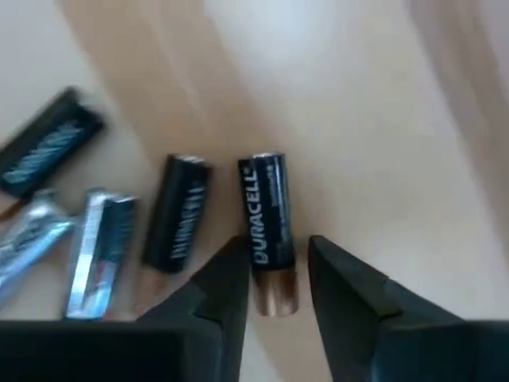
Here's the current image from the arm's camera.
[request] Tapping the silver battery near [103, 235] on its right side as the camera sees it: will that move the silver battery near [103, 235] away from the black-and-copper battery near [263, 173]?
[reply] yes
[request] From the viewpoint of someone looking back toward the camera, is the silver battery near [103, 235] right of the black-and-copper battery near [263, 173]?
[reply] yes
